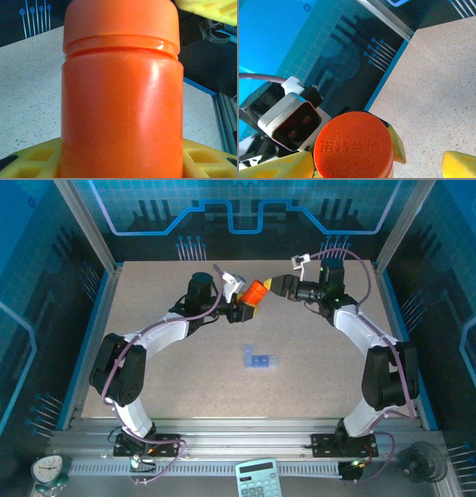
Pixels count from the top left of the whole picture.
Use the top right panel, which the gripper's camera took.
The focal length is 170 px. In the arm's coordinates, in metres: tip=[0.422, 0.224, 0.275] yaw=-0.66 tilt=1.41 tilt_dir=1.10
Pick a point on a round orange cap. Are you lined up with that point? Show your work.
Round orange cap: at (353, 151)
Spot straight below the gripper: (377, 159)
Gap right in the image ≈ -0.008 m
Gap up in the image ≈ 0.005 m
Image right, in the arm's axes = (cos(yaw), sin(yaw)) = (cos(-0.66), sin(-0.66)) = (0.790, -0.613)
Image up, in the arm's axes = (-sin(yaw), cos(yaw)) = (0.613, 0.790)
Move = gap right · image right + gap up · image up = -0.008 · (0.790, -0.613) + 0.005 · (0.613, 0.790) = (-0.003, 0.009) m
Target = tip + move = (0.422, 0.224) + (-0.003, 0.009) = (0.419, 0.233) m
Distance to move = √((-0.003)² + 0.009²) = 0.009 m
Lined up (within 0.02 m)? 0.009 < 0.02, so yes
